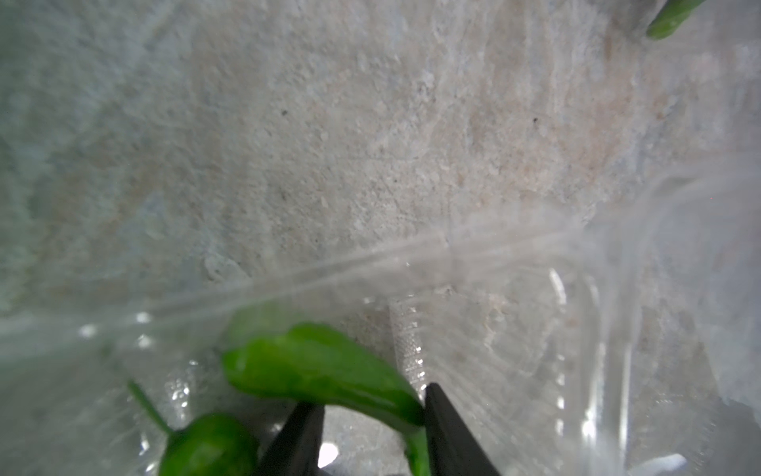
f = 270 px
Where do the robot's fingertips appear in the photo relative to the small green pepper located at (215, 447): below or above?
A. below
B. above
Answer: B.
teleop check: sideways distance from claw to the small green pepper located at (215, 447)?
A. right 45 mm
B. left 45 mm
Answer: B.
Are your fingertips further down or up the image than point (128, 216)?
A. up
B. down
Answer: B.
